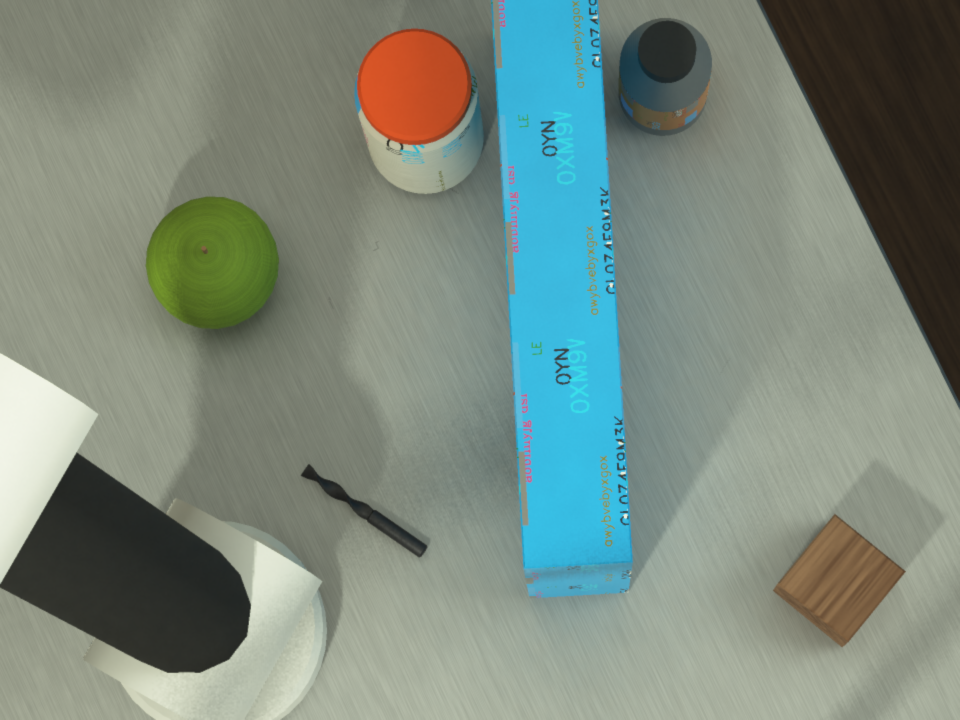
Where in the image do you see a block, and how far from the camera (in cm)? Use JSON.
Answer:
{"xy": [839, 580], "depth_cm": 177.2}

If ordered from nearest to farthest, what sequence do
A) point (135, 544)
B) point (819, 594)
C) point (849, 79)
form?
1. point (135, 544)
2. point (819, 594)
3. point (849, 79)

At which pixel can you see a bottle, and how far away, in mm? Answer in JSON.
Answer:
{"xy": [664, 76], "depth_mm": 1761}

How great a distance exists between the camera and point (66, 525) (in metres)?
1.41

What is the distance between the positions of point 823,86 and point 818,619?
0.85m

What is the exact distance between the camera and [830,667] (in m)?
1.81

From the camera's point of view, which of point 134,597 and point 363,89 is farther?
point 363,89

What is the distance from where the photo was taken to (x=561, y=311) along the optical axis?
166.3 centimetres

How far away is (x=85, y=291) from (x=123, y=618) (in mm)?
349

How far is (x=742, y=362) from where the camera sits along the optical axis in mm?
1838

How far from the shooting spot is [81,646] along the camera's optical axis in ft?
5.99

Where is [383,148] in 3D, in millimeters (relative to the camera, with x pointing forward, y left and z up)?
(1760, 50, 109)

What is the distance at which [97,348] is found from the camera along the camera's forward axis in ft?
6.07

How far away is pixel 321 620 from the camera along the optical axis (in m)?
1.79

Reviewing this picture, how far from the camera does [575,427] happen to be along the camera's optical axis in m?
1.65

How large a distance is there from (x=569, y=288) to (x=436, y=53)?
0.502 ft

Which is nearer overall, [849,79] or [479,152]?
[479,152]

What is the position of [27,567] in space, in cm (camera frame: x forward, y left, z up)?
(141.3, 18.6, -8.6)

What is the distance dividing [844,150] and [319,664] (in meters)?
0.88
